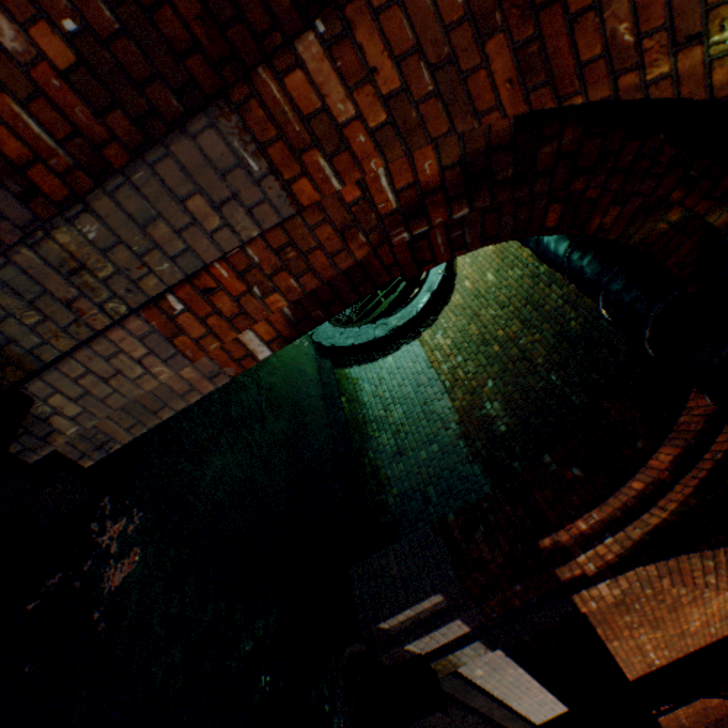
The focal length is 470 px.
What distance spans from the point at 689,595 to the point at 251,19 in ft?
24.4

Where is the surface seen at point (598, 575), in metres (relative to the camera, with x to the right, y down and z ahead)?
(2.23, 1.99, 4.55)

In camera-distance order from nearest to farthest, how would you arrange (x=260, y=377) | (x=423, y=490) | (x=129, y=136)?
(x=129, y=136), (x=423, y=490), (x=260, y=377)

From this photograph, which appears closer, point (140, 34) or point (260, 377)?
point (140, 34)

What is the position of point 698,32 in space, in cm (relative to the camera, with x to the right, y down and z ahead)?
(107, -107, 140)

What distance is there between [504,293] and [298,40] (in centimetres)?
615

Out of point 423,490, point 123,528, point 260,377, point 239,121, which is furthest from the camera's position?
point 260,377

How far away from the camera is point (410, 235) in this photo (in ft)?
6.87

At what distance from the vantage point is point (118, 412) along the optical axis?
8.41 feet

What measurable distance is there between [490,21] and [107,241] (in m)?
1.58

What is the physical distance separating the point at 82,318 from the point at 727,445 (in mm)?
4565

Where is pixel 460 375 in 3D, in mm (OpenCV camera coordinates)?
(1456, 150, 7043)

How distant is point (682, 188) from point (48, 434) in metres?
3.36

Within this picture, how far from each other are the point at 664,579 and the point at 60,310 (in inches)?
213

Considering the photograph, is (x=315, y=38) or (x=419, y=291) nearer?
(x=315, y=38)

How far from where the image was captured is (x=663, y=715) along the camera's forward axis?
9.39m

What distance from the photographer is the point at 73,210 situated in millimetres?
1685

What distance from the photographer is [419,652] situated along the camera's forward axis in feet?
16.0

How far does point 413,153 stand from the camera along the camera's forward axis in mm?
1848

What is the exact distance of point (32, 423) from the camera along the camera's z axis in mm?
2311

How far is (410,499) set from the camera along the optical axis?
619 centimetres

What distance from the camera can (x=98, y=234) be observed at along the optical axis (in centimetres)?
175

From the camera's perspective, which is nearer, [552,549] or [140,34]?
[140,34]
